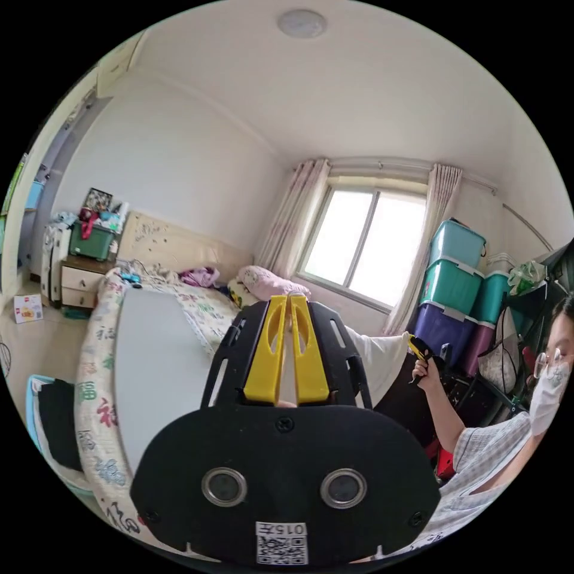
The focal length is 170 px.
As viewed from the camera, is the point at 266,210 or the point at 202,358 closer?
the point at 202,358

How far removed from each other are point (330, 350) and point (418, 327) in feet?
4.538

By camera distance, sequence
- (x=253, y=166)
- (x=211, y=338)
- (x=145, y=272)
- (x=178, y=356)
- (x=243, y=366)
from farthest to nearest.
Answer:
(x=253, y=166) > (x=145, y=272) > (x=211, y=338) > (x=178, y=356) > (x=243, y=366)

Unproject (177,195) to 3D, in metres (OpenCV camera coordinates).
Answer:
(-1.490, -1.292, 1.704)

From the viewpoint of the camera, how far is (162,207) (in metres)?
1.616

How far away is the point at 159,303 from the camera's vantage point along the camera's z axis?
3.512ft

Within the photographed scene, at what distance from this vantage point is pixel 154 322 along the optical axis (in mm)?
806

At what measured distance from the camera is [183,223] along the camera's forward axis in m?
1.909

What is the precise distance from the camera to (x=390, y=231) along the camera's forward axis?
187.5cm

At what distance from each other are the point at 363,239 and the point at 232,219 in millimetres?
1995

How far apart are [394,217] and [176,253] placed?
9.617 ft

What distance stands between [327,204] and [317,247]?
31.14 inches

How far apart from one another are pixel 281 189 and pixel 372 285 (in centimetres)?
236.7

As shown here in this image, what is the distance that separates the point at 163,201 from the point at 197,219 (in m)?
0.549

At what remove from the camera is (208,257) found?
2297 mm

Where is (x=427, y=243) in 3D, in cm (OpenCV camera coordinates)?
(136.0, -48.6, 128.8)

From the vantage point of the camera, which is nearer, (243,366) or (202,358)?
(243,366)

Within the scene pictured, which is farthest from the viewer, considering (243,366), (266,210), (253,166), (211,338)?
(266,210)

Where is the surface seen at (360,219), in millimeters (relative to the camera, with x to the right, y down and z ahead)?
(1024, -1069, 2180)

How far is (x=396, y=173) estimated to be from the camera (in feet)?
5.278

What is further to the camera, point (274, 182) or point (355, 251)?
point (274, 182)

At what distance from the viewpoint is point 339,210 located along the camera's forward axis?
2.410 metres

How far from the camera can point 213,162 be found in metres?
1.849
